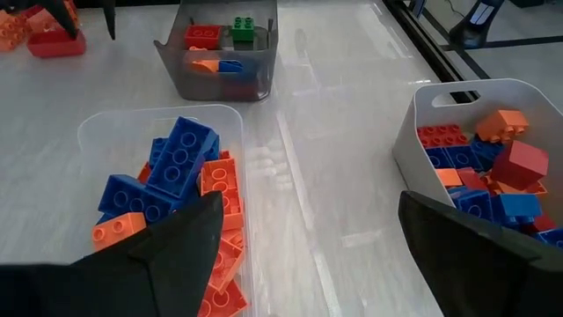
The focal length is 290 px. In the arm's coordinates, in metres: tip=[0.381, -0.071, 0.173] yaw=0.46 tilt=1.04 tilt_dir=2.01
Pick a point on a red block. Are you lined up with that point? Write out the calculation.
Red block: at (521, 163)
Going straight down, the gripper lands at: (286, 308)
Offset right in the image ≈ 0.215 m
Offset up in the image ≈ 0.109 m
Image right, in the arm's axes = (cos(yaw), sin(yaw)) = (cos(0.46), sin(0.46)) = (0.896, 0.444)
Image up, in the arm's axes = (-sin(yaw), cos(yaw)) = (-0.444, 0.896)
Move = offset right · image right + offset up · image up = 0.215 · (0.896, 0.444) + 0.109 · (-0.444, 0.896) = (0.144, 0.193) m
New position = tip + move = (0.381, -0.071) + (0.144, 0.193) = (0.525, 0.122) m
Length of the move = √(0.144² + 0.193²) = 0.241 m
Lined up (within 0.02 m)? 0.241 ≥ 0.02, so no
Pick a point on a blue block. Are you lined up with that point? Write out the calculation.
Blue block: at (172, 177)
Going straight down, the gripper lands at: (286, 308)
Offset right in the image ≈ -0.100 m
Offset up in the image ≈ 0.087 m
Image right, in the arm's axes = (cos(yaw), sin(yaw)) = (cos(0.46), sin(0.46)) = (0.896, 0.444)
Image up, in the arm's axes = (-sin(yaw), cos(yaw)) = (-0.444, 0.896)
Move = offset right · image right + offset up · image up = -0.100 · (0.896, 0.444) + 0.087 · (-0.444, 0.896) = (-0.128, 0.034) m
New position = tip + move = (0.381, -0.071) + (-0.128, 0.034) = (0.253, -0.037) m
Length of the move = √((-0.128)² + 0.034²) = 0.132 m
Lined up (within 0.02 m)? 0.132 ≥ 0.02, so no
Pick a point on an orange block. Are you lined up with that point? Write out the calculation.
Orange block: at (126, 224)
Going straight down, the gripper lands at: (286, 308)
Offset right in the image ≈ -0.122 m
Offset up in the image ≈ 0.040 m
Image right, in the arm's axes = (cos(yaw), sin(yaw)) = (cos(0.46), sin(0.46)) = (0.896, 0.444)
Image up, in the arm's axes = (-sin(yaw), cos(yaw)) = (-0.444, 0.896)
Move = offset right · image right + offset up · image up = -0.122 · (0.896, 0.444) + 0.040 · (-0.444, 0.896) = (-0.127, -0.018) m
New position = tip + move = (0.381, -0.071) + (-0.127, -0.018) = (0.254, -0.089) m
Length of the move = √((-0.127)² + (-0.018)²) = 0.128 m
Lined up (within 0.02 m)? 0.128 ≥ 0.02, so no
